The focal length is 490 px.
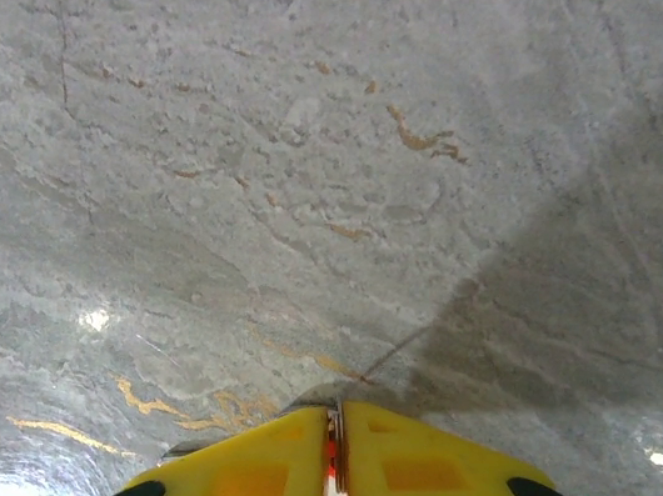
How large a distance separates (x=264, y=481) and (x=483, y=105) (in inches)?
2.70

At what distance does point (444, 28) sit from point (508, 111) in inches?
0.68

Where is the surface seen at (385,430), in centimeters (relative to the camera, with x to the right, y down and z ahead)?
(0.9, 3.0, 8.1)

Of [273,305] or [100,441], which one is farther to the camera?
[100,441]

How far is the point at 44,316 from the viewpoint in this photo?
11.9 cm

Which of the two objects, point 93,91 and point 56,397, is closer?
point 93,91

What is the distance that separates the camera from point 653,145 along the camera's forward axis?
0.243 feet

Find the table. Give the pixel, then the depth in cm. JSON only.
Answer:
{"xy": [304, 131], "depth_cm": 9.0}

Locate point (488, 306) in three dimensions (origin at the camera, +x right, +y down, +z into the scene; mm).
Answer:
(28, 10, 86)

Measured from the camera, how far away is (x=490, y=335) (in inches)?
3.44

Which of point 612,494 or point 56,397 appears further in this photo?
point 56,397

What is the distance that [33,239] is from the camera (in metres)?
0.115

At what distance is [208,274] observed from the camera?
102mm

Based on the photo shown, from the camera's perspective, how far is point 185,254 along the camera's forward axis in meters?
0.103

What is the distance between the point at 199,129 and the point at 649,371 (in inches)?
3.61

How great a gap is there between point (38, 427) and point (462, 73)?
13.4 cm

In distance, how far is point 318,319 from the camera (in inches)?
3.81

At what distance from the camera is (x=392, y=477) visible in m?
0.072
